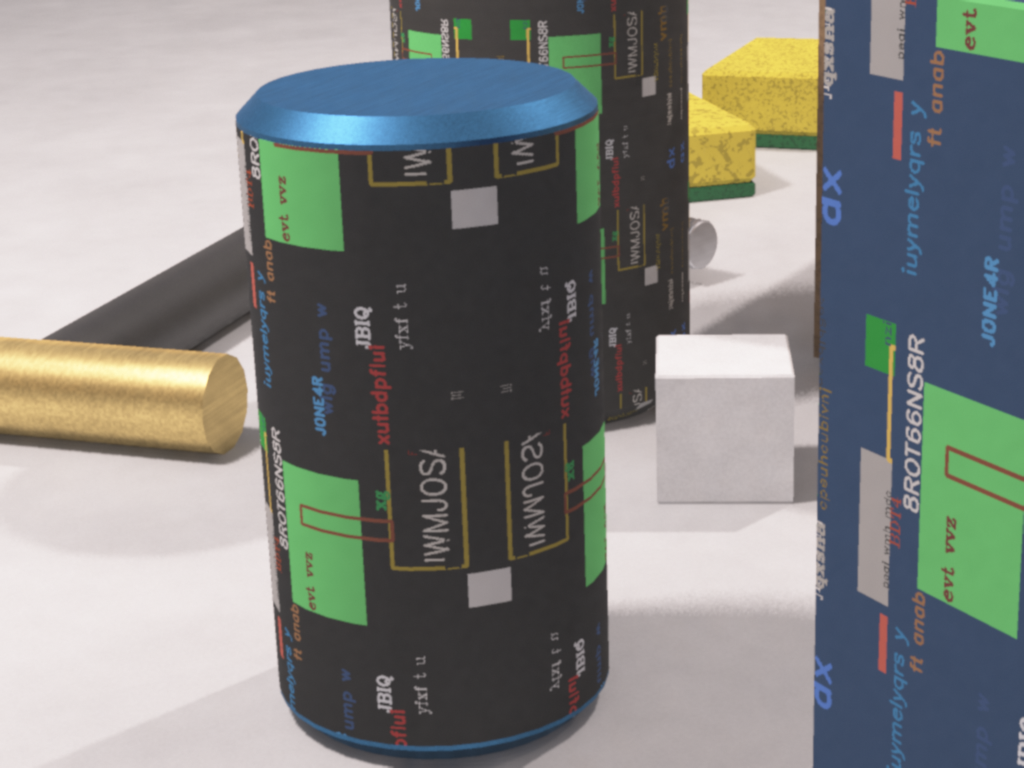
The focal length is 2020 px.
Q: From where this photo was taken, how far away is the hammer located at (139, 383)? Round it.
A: 53 centimeters
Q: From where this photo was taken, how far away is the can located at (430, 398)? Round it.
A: 35 centimeters
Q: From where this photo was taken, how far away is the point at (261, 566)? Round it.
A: 47 centimeters
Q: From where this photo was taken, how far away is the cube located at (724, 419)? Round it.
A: 49 centimeters
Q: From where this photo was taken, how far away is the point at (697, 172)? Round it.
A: 78 centimeters
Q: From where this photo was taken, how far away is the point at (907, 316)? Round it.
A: 20 centimeters
